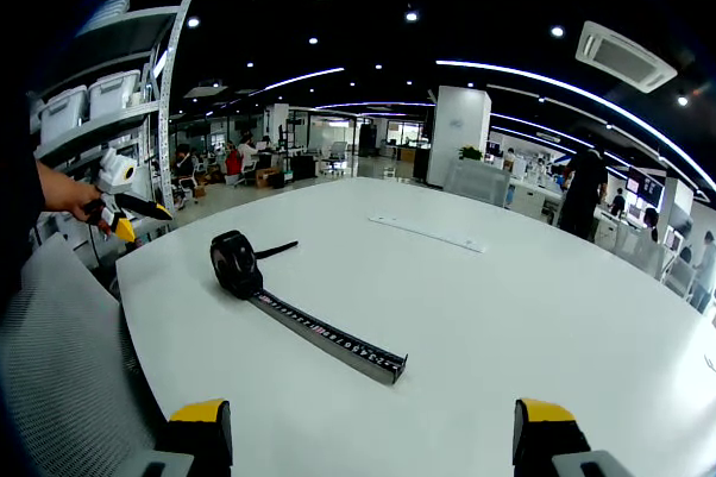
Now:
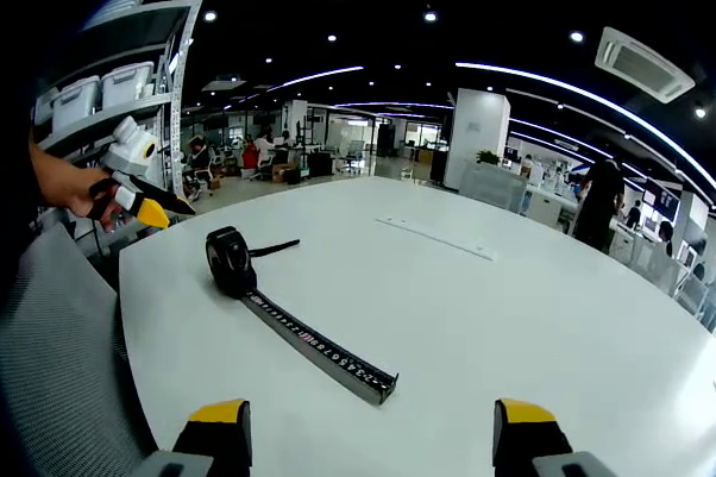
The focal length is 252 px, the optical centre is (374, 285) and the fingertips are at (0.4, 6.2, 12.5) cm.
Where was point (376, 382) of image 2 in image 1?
[388, 364]
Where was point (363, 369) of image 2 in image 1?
[374, 353]
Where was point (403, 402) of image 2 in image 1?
[413, 382]
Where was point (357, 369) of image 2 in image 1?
[369, 354]
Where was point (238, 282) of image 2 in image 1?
[245, 283]
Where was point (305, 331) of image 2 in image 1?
[316, 324]
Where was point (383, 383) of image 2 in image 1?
[394, 364]
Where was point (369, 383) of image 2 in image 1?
[381, 365]
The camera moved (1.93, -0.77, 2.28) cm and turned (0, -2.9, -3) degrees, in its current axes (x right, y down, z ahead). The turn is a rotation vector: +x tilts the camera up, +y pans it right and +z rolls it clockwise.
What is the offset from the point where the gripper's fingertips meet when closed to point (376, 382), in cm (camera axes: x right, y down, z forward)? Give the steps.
In image 1: (388, 364)
Lens distortion: small
Without the rotation = (388, 364) rotated by (0, 2.9, 3) degrees = (397, 365)
Disparity in x = 397 - 376 = 21 px
Pixels from centre = 397 - 374 = 23 px
Depth = (focal length * move right - pixels from centre * move ahead) / disparity = (252 * 1.93 - 23 * 2.28) / 21 = (486.36 - 52.44) / 21 = 433.92 / 21 = 20.7 cm
Right of the camera ~ 0.2 cm
Down from the camera ~ 8.4 cm
From the fingertips = (right, down, depth) - fingertips = (0.2, 8.4, 20.7) - (0.4, 6.2, 12.5) = (-0.2, 2.2, 8.2) cm
Between the fingers? no
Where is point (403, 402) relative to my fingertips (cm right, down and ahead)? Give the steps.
In image 1: (413, 382)
Lens distortion: small
Without the rotation = (413, 382) rotated by (0, 2.9, 3) degrees = (421, 385)
Disparity in x = 421 - 403 = 18 px
Pixels from centre = 421 - 374 = 47 px
Depth = (focal length * move right - pixels from centre * move ahead) / disparity = (252 * 1.93 - 47 * 2.28) / 18 = (486.36 - 107.16) / 18 = 379.2 / 18 = 21.1 cm
Right of the camera ~ 2.7 cm
Down from the camera ~ 10.6 cm
From the fingertips = (right, down, depth) - fingertips = (2.7, 10.6, 21.1) - (0.4, 6.2, 12.5) = (2.3, 4.4, 8.6) cm
Between the fingers? no
